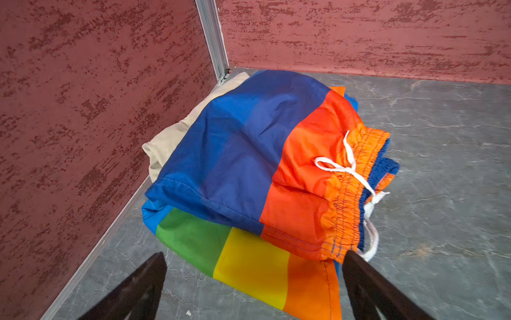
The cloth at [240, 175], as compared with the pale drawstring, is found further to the left in the image.
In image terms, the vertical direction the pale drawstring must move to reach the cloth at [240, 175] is up.
